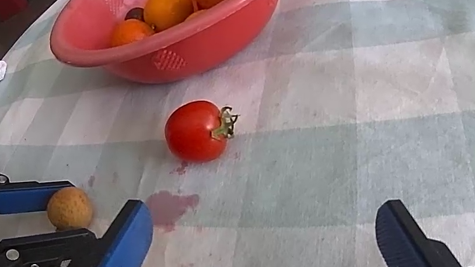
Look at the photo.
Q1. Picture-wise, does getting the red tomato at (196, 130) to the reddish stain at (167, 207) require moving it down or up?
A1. down

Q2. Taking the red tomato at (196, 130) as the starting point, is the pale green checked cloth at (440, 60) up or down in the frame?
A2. up

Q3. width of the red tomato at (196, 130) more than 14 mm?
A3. yes

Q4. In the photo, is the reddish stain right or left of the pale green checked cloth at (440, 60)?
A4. left

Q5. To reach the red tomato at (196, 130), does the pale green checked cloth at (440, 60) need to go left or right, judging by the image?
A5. left

